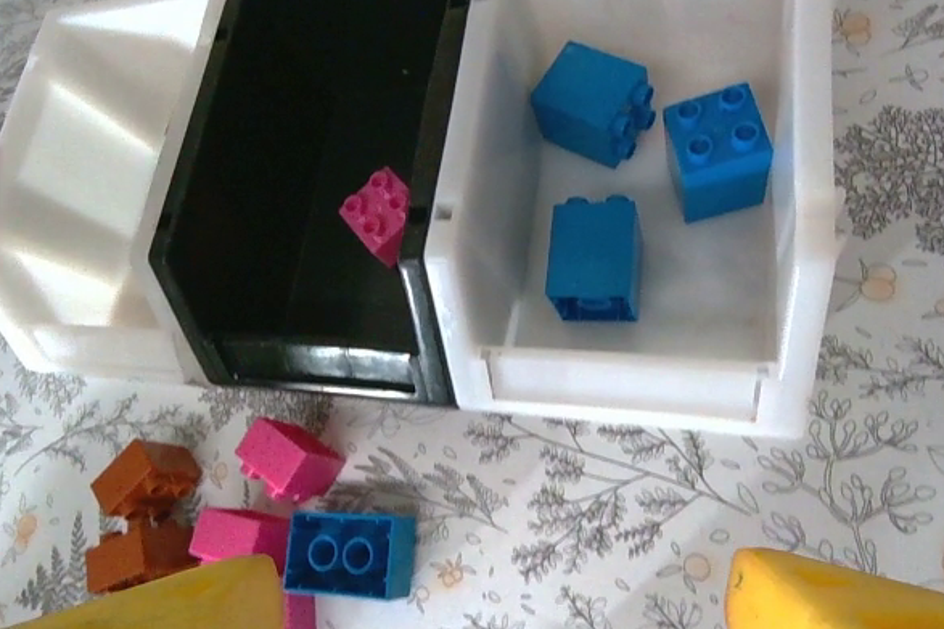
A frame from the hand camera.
Operator: To place the blue lego at (x=594, y=97) at the pink lego at (x=279, y=454), would a person move it down or up in the picture?
Robot: Down.
Operator: Can you tell me whether the blue brick at (x=719, y=145) is within 8 cm of the gripper's fingertips in a straight line?
Robot: No.
Operator: The pink lego at (x=279, y=454) right of hand?
Robot: No.
Operator: Would the blue lego at (x=594, y=97) need to travel left to come in line with the gripper, which stays still?
Robot: Yes.
